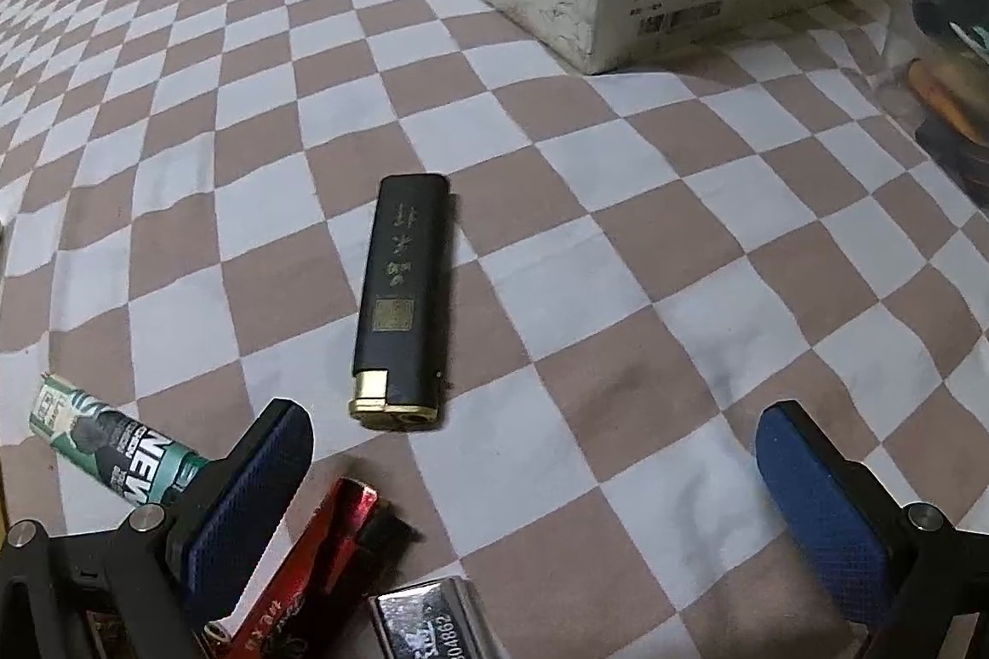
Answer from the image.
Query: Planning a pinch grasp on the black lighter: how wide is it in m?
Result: 0.023
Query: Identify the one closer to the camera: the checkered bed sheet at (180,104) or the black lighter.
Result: black lighter
